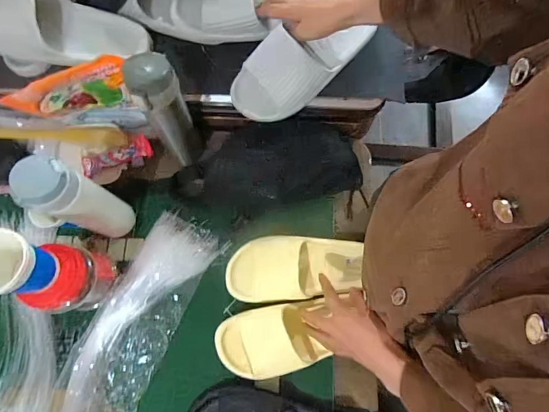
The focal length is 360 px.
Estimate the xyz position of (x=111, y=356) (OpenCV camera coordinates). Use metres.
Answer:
(-0.261, 0.241, 0.583)

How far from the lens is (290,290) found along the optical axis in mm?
578

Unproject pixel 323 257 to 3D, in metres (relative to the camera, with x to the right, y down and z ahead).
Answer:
(0.081, 0.086, 0.602)

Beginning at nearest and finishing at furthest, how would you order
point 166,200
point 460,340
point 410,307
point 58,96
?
point 460,340 → point 410,307 → point 58,96 → point 166,200

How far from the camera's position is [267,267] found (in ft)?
1.93

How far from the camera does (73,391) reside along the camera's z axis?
563mm

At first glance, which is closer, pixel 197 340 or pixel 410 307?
pixel 410 307

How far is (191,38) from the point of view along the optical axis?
0.61 metres

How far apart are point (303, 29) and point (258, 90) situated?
0.355 feet

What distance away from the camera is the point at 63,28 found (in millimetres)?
552

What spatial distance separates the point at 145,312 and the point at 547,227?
0.56m

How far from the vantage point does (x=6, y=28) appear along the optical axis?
525 mm

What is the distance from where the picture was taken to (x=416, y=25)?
420mm

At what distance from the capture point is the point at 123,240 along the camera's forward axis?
0.64 metres

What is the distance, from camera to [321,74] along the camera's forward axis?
0.55 m

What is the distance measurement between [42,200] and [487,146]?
0.46m

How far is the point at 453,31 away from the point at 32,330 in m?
0.73

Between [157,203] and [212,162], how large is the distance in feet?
0.41

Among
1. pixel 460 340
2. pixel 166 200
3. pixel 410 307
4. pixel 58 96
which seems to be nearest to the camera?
pixel 460 340

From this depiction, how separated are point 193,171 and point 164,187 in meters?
0.06

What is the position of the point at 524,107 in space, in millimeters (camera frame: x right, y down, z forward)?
(148, -58, 210)

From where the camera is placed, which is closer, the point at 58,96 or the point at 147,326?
the point at 58,96
